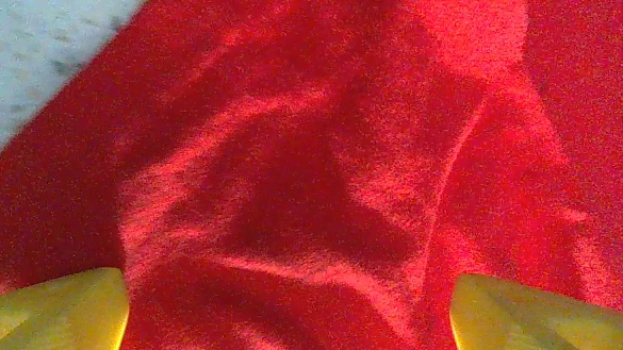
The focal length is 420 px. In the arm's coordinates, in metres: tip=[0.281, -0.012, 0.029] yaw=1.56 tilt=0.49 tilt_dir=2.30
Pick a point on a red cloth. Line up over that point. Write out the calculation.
Red cloth: at (357, 110)
Spot straight below the gripper: (264, 263)
Gap right in the picture ≈ 0.028 m
Gap up in the picture ≈ 0.039 m
Picture right, in the arm's axes = (cos(yaw), sin(yaw)) = (cos(1.56), sin(1.56)) = (0.011, 1.000)
Picture up, in the arm's axes = (-sin(yaw), cos(yaw)) = (-1.000, 0.011)
Move = gap right * picture right + gap up * picture up = 0.028 * (0.011, 1.000) + 0.039 * (-1.000, 0.011) = (-0.039, 0.028) m
New position = tip + move = (0.281, -0.012) + (-0.039, 0.028) = (0.242, 0.016) m
Distance to move = sqrt((-0.039)^2 + 0.028^2) = 0.048 m
Lined up already (within 0.02 m)? 0.048 >= 0.02, so no
